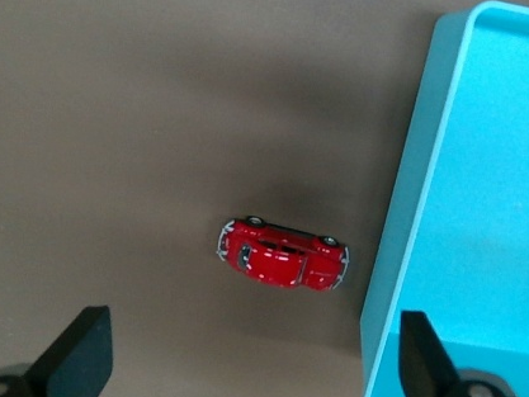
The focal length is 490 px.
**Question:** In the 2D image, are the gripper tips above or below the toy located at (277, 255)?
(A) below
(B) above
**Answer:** (A)

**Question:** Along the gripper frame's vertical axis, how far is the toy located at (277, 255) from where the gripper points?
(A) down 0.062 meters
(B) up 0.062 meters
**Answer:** (A)

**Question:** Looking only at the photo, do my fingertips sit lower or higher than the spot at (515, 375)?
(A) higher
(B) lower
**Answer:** (A)

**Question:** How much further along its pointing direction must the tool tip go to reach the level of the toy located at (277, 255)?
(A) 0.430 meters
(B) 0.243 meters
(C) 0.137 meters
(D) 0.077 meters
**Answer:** (B)

